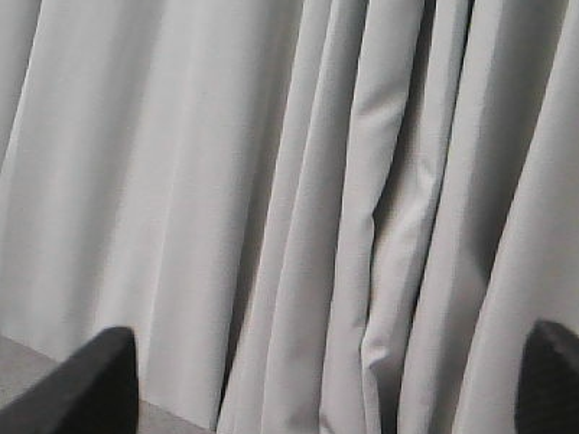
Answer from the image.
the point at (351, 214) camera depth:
24.3 in
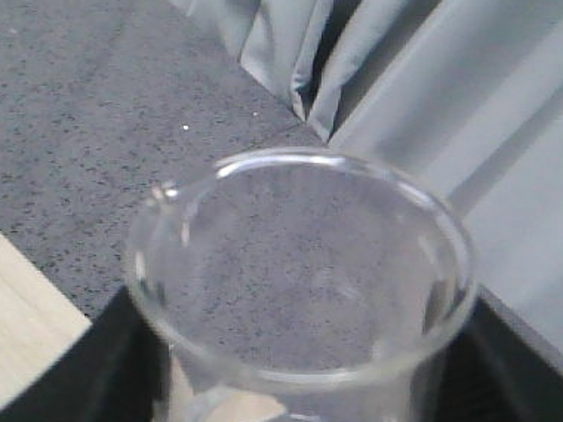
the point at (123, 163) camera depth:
17.8 in
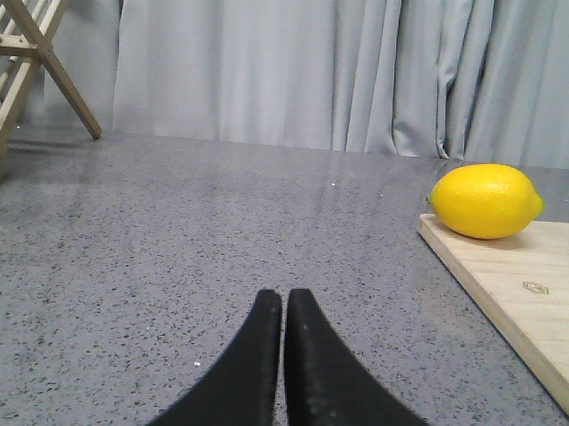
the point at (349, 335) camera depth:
11.1 in
